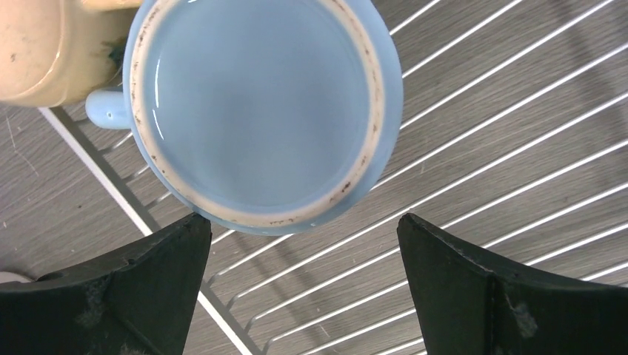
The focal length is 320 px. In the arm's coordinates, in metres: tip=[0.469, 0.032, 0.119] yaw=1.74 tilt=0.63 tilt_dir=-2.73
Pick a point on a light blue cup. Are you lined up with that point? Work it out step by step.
Light blue cup: pixel (255, 101)
Spot straight below the gripper: (328, 170)
Error right in the picture ~ -0.012 m
Error up in the picture ~ 0.054 m
Picture right, in the arm's axes = (cos(yaw), sin(yaw)) = (cos(1.74), sin(1.74)) = (-0.168, 0.986)
Picture up, in the arm's axes = (-sin(yaw), cos(yaw)) = (-0.986, -0.168)
Move = error right * picture right + error up * picture up = -0.012 * (-0.168, 0.986) + 0.054 * (-0.986, -0.168) = (-0.051, -0.021) m
New position = tip + move = (0.469, 0.032) + (-0.051, -0.021) = (0.418, 0.011) m
Length of the move = sqrt((-0.051)**2 + (-0.021)**2) = 0.055 m
Lined up (within 0.02 m)? 0.055 >= 0.02, so no
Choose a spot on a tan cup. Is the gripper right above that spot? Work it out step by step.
Tan cup: pixel (61, 35)
Spot straight below the gripper: (328, 170)
Error right in the picture ~ -0.095 m
Error up in the picture ~ 0.080 m
Picture right, in the arm's axes = (cos(yaw), sin(yaw)) = (cos(1.74), sin(1.74)) = (-0.168, 0.986)
Picture up, in the arm's axes = (-sin(yaw), cos(yaw)) = (-0.986, -0.168)
Move = error right * picture right + error up * picture up = -0.095 * (-0.168, 0.986) + 0.080 * (-0.986, -0.168) = (-0.063, -0.107) m
New position = tip + move = (0.469, 0.032) + (-0.063, -0.107) = (0.406, -0.075) m
Length of the move = sqrt((-0.063)**2 + (-0.107)**2) = 0.124 m
Lined up (within 0.02 m)? 0.124 >= 0.02, so no
